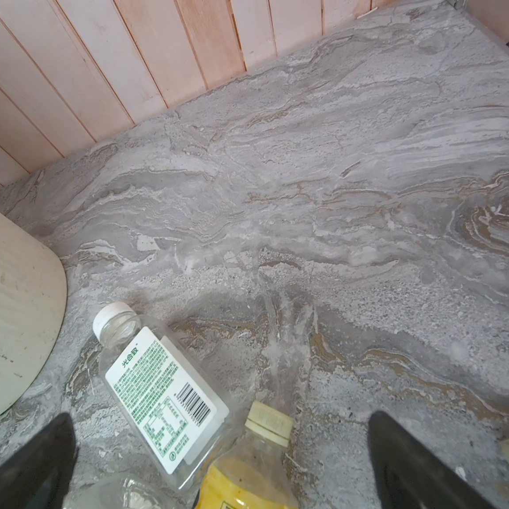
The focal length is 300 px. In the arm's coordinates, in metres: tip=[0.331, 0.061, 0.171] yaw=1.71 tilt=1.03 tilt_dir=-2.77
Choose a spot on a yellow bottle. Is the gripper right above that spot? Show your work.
Yellow bottle: at (245, 490)
Where the gripper would land: (281, 433)
Offset right in the picture ~ -0.020 m
Offset up in the picture ~ -0.026 m
Picture right, in the arm's axes = (cos(yaw), sin(yaw)) = (cos(1.71), sin(1.71)) = (-0.139, 0.990)
Picture up, in the arm's axes = (-sin(yaw), cos(yaw)) = (-0.990, -0.139)
Move = offset right * picture right + offset up * picture up = -0.020 * (-0.139, 0.990) + (-0.026) * (-0.990, -0.139) = (0.029, -0.016) m
Goal = tip + move = (0.331, 0.061) + (0.029, -0.016) = (0.360, 0.045) m
Distance to move = sqrt(0.029**2 + (-0.016)**2) = 0.033 m
Lined up (within 0.02 m)? 0.033 >= 0.02, so no
